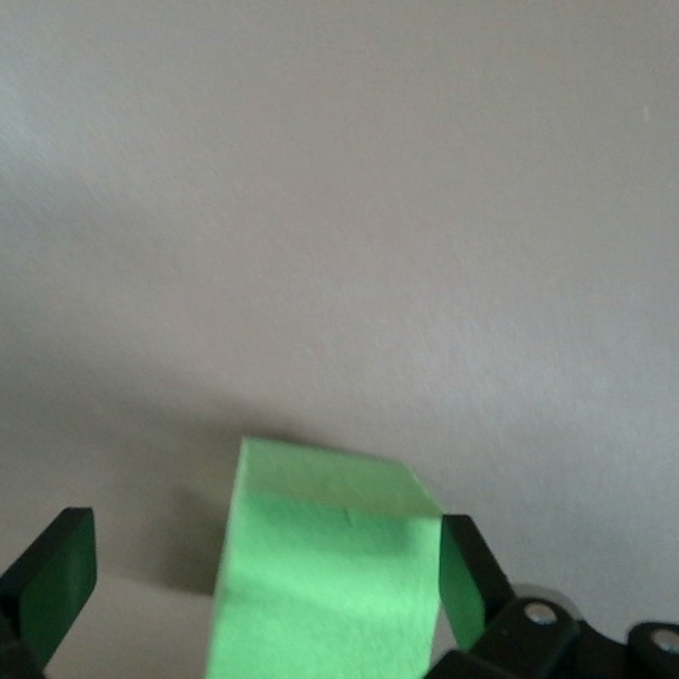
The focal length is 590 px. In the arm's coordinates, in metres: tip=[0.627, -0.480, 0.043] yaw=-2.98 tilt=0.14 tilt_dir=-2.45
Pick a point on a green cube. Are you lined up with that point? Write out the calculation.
Green cube: pixel (323, 573)
Spot straight below the gripper: (268, 543)
Offset right in the picture: about 0.014 m
Offset up in the picture: about -0.003 m
Picture right, in the arm's axes = (cos(yaw), sin(yaw)) = (cos(-2.98), sin(-2.98)) = (-0.987, -0.161)
Picture up, in the arm's axes = (-sin(yaw), cos(yaw)) = (0.161, -0.987)
Move = offset right * picture right + offset up * picture up = 0.014 * (-0.987, -0.161) + (-0.003) * (0.161, -0.987) = (-0.014, 0.001) m
Goal = tip + move = (0.627, -0.480) + (-0.014, 0.001) = (0.613, -0.479) m
Distance to move = sqrt((-0.014)^2 + 0.001^2) = 0.014 m
Lined up (within 0.02 m)? 0.014 < 0.02, so yes
